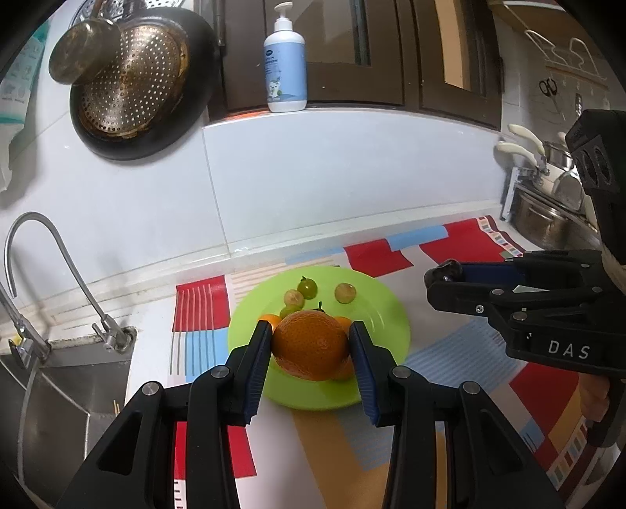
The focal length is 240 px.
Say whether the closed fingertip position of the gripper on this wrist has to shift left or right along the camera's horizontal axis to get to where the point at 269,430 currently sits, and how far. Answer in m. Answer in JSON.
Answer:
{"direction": "left", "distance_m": 0.039}

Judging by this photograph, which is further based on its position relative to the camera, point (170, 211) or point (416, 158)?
point (416, 158)

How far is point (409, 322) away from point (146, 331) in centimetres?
38.1

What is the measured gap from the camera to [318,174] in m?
0.345

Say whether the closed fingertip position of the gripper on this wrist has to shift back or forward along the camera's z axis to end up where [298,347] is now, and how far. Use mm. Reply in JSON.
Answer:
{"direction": "back", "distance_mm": 29}

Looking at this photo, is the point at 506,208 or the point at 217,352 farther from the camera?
the point at 506,208

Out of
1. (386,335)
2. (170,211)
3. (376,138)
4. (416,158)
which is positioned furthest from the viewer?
(416,158)

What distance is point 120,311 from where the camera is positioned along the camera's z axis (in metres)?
0.329

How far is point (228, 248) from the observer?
36.6 cm

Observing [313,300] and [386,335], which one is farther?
[313,300]

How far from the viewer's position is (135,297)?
33.8 centimetres

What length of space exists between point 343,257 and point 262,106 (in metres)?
0.283

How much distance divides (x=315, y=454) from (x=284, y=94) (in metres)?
0.421

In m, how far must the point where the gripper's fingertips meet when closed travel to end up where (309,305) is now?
0.191

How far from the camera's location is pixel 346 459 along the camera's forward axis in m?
0.163

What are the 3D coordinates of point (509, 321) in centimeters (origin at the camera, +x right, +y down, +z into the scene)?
(8.9, 2.5, 7.7)

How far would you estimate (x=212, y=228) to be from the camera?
13.39 inches

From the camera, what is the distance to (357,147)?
33.6 centimetres

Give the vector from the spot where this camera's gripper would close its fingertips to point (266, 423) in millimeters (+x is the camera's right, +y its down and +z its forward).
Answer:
(-43, 119, 66)

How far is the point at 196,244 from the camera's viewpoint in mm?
346

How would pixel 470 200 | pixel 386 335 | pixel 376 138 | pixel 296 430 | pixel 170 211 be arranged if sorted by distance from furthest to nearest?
pixel 470 200 > pixel 376 138 > pixel 170 211 > pixel 386 335 > pixel 296 430

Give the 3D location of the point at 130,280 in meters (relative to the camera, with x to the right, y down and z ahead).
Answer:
(-0.310, 0.026, 0.329)

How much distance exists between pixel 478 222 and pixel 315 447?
0.571m

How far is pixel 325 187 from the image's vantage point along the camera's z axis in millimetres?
361

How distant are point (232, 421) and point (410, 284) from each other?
0.336m

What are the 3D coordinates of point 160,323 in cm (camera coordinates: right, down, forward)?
(-23.0, 8.9, 31.0)

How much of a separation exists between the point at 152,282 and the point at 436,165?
560mm
